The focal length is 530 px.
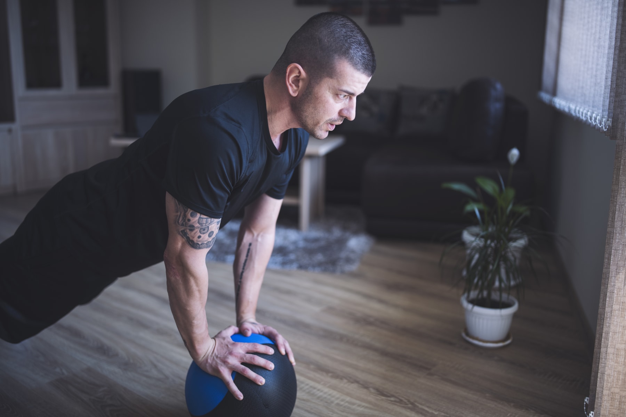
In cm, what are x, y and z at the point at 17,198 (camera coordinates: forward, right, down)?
(440, -245, -8)

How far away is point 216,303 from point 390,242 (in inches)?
54.6

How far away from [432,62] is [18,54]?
358 centimetres

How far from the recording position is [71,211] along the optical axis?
4.99ft

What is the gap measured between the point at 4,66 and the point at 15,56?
14cm

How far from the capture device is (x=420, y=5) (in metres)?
4.81

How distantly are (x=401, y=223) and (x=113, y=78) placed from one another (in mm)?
3392

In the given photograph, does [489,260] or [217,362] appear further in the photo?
[489,260]

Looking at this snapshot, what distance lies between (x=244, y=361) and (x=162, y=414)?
0.41 m

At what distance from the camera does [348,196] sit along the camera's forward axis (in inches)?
170

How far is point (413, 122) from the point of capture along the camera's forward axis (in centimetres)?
448

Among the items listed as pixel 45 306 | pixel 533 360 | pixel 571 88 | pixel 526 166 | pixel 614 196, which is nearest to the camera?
pixel 614 196

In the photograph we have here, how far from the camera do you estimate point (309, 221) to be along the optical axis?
3.70 metres

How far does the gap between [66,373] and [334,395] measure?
94cm

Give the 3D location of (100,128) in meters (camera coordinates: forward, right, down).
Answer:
(5.18, -2.07, -0.78)

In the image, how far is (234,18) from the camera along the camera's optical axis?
18.2ft

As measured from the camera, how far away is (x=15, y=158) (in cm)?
452

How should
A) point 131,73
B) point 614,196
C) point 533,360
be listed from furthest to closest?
point 131,73, point 533,360, point 614,196

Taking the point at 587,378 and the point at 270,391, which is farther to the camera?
the point at 587,378

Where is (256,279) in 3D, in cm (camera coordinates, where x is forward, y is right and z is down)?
(175, -19, 23)

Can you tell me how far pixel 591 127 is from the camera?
234 centimetres

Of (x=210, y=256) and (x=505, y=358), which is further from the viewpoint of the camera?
(x=210, y=256)

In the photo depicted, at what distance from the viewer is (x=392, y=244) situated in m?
3.42
